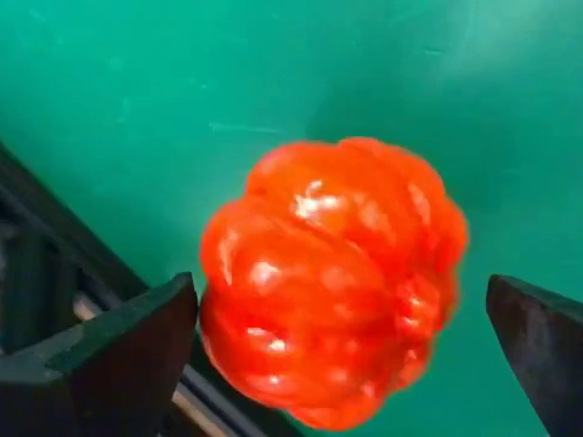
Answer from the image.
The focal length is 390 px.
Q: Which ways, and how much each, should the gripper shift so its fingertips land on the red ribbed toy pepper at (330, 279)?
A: Left: 5 mm / up: 12 mm / back: 16 mm.
